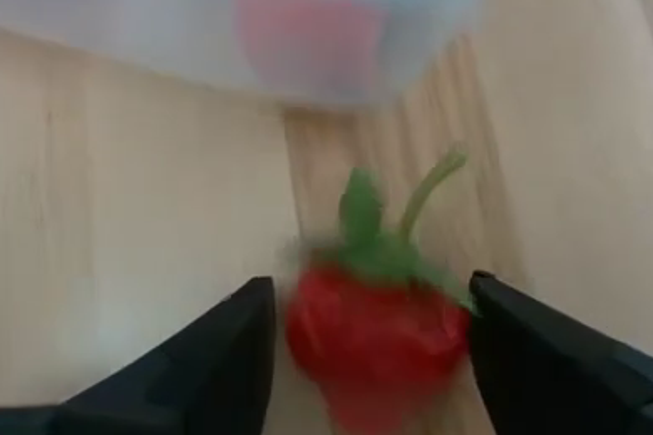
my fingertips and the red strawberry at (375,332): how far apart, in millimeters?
11
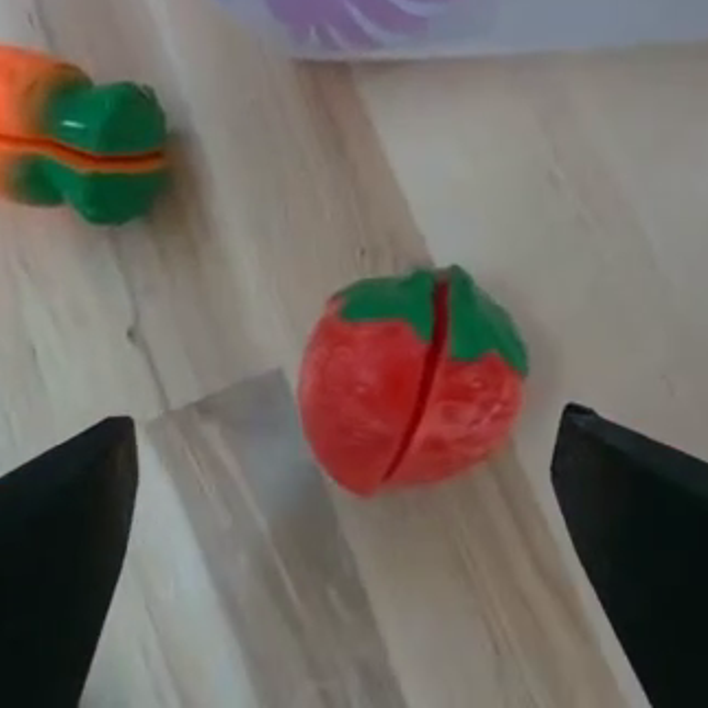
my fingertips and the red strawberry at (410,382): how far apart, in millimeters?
24
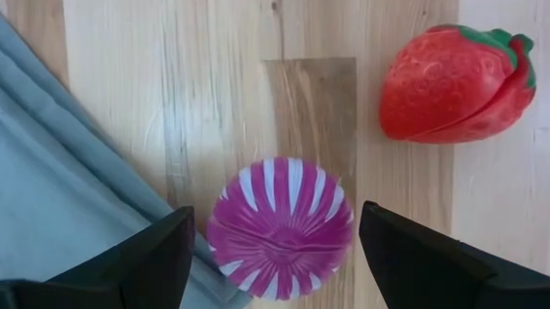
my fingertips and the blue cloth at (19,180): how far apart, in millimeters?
107
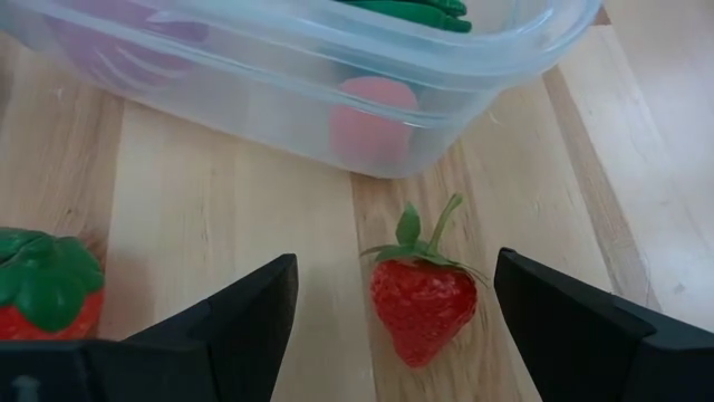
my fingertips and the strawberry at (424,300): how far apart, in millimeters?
14
